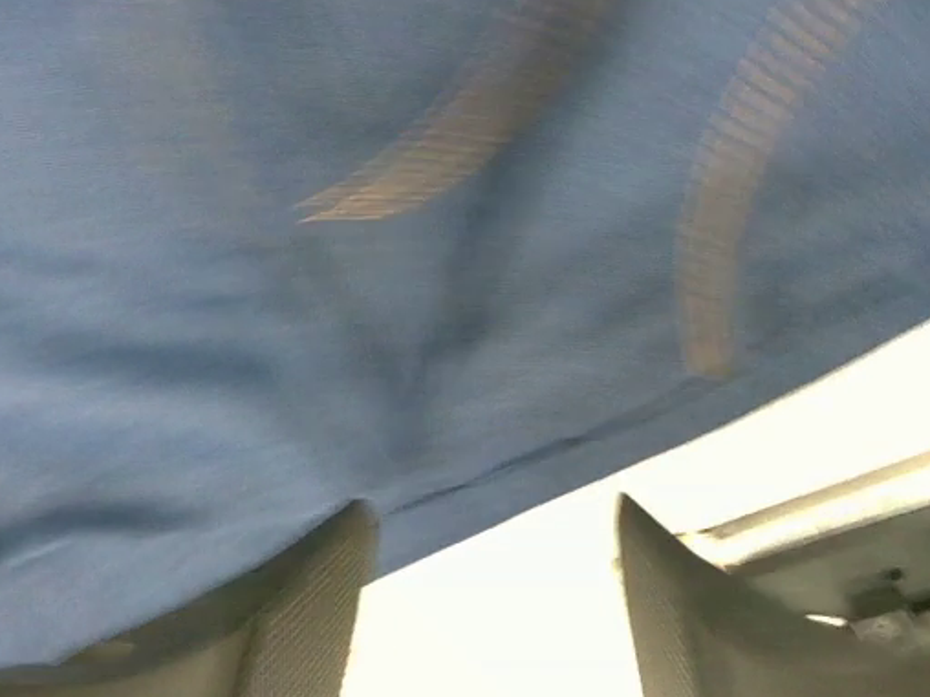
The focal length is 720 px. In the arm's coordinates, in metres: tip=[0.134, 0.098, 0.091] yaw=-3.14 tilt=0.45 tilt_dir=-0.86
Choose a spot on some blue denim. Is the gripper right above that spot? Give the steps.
Blue denim: pixel (383, 211)
Spot straight below the gripper: (580, 342)
Offset right in the picture: about -0.059 m
Offset up in the picture: about 0.038 m
Picture right, in the arm's axes = (cos(yaw), sin(yaw)) = (cos(-3.14), sin(-3.14)) = (-1.000, -0.002)
Picture up, in the arm's axes = (-sin(yaw), cos(yaw)) = (0.002, -1.000)
Move = offset right * picture right + offset up * picture up = -0.059 * (-1.000, -0.002) + 0.038 * (0.002, -1.000) = (0.059, -0.038) m
Target = tip + move = (0.134, 0.098) + (0.059, -0.038) = (0.193, 0.060) m
Length of the move = sqrt(0.059^2 + (-0.038)^2) = 0.070 m
Lined up (within 0.02 m)? 0.070 >= 0.02, so no
